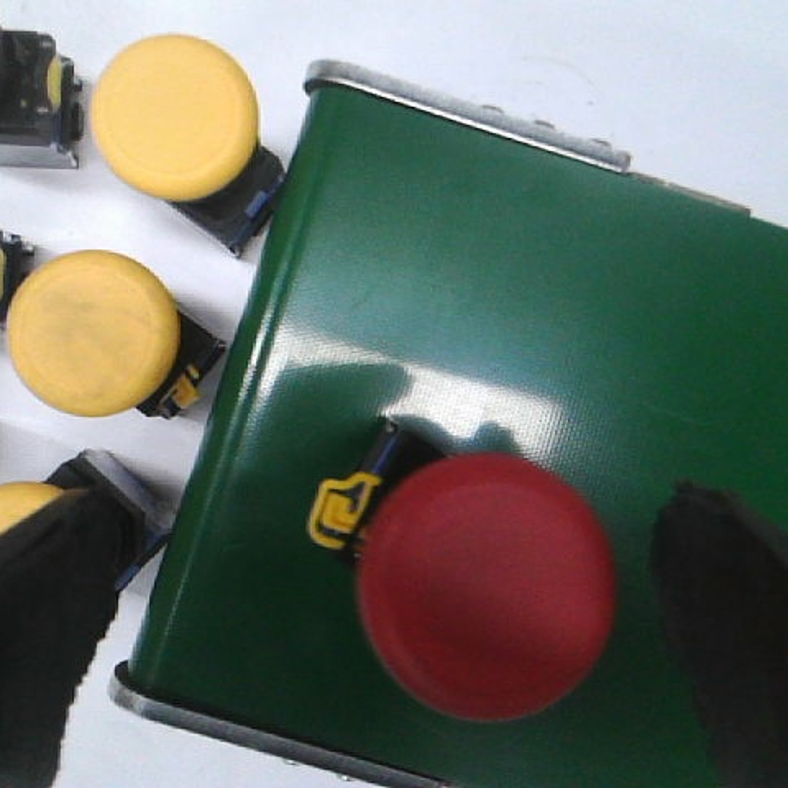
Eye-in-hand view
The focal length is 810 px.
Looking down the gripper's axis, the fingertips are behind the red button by 2.0 centimeters.
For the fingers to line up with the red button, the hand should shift 1.6 centimeters to the right.
